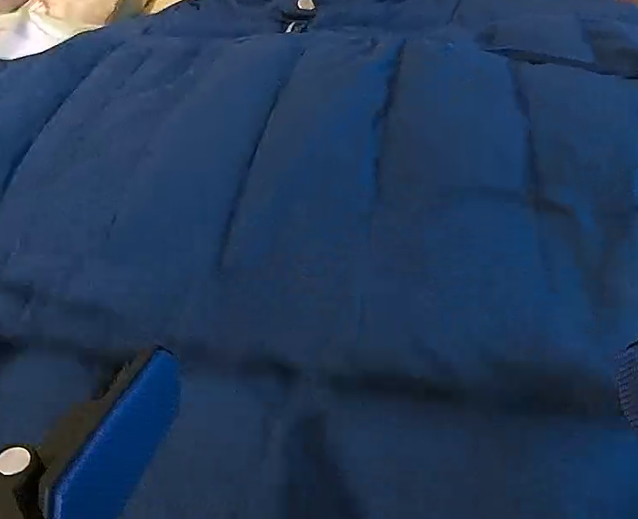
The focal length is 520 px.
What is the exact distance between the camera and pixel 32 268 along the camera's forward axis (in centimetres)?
18.8

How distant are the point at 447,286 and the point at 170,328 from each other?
8.7 cm

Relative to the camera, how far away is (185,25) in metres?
0.335

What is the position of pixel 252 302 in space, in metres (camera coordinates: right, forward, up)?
(-0.020, 0.155, -0.013)

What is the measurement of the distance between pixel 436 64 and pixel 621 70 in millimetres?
86

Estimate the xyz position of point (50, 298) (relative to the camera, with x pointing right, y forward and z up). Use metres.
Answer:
(-0.102, 0.181, -0.017)

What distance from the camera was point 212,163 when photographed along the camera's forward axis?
7.31 inches

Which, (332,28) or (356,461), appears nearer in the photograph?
(356,461)

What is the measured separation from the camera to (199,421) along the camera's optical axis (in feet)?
0.511

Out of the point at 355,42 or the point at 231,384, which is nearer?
the point at 231,384

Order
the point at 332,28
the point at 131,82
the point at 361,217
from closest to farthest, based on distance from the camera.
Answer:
1. the point at 361,217
2. the point at 131,82
3. the point at 332,28

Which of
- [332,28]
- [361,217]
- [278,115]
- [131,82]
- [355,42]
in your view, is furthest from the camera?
[332,28]

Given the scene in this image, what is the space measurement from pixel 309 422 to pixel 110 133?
0.151 m

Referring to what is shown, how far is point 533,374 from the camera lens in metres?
0.128

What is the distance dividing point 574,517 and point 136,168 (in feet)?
0.623

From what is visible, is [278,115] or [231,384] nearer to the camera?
[231,384]

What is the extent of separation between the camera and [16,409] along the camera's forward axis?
0.562 ft

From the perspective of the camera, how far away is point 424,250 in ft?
0.463

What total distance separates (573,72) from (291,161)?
0.108 meters

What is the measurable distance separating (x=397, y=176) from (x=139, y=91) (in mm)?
146

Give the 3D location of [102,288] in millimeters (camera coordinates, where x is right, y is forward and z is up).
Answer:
(-76, 174, -11)

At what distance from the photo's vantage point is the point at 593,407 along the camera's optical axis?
5.02 inches

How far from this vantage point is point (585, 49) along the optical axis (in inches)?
8.17
